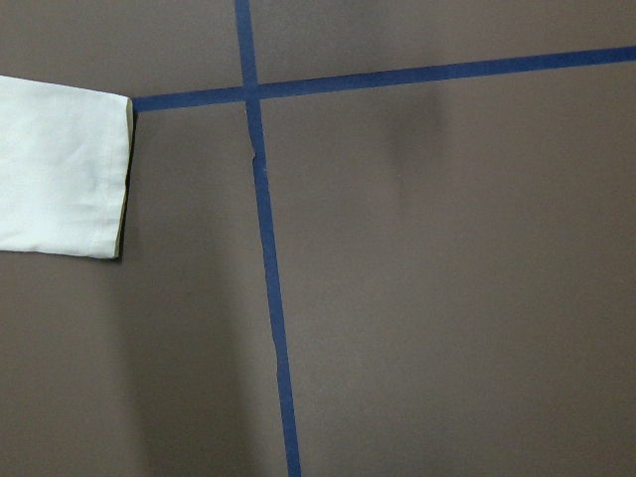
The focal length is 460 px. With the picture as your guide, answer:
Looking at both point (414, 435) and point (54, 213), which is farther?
point (414, 435)

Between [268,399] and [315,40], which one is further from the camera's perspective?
[268,399]

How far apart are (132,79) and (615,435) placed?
44.7 cm

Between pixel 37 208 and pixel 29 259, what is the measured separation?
0.039 m

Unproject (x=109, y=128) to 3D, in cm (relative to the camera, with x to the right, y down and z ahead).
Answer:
(-14.6, -7.5, 31.9)

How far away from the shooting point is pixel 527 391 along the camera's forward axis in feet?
1.144

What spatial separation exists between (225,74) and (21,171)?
0.161m

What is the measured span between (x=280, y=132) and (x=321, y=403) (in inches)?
8.02

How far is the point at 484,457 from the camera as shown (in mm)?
355

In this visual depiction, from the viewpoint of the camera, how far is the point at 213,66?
0.319 metres

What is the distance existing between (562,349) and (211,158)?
29.6cm

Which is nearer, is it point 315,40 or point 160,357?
point 315,40

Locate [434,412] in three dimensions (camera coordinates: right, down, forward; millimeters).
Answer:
(88, 134, 350)

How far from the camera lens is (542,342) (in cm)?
34.5

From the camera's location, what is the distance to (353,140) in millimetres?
326

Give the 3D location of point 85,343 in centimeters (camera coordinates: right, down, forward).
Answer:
(-17.3, 7.9, 34.1)

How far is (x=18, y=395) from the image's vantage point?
0.345 m

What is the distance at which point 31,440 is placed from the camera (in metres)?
0.349

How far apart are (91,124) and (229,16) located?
121 mm

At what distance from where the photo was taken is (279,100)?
1.056ft

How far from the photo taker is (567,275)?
1.113 ft
